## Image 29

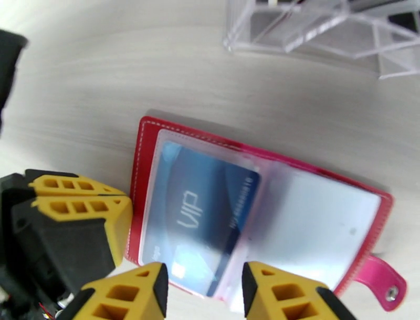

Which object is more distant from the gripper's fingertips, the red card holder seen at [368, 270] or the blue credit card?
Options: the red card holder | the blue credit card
the red card holder

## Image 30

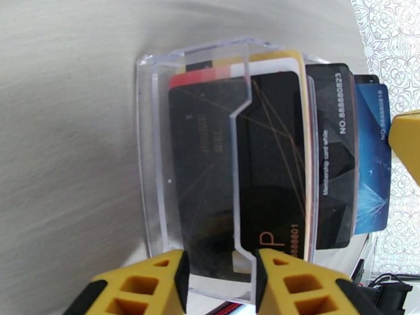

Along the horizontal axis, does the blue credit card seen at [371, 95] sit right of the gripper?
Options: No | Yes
Yes

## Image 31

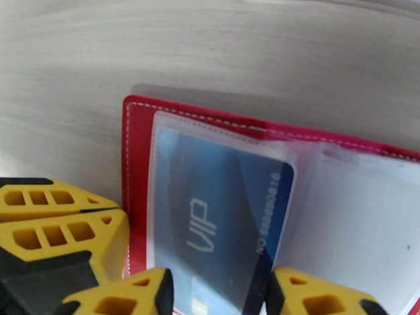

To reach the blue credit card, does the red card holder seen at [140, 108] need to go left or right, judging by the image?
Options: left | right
right

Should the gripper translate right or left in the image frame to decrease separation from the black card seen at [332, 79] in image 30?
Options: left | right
right

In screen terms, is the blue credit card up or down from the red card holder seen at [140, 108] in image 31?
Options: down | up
down

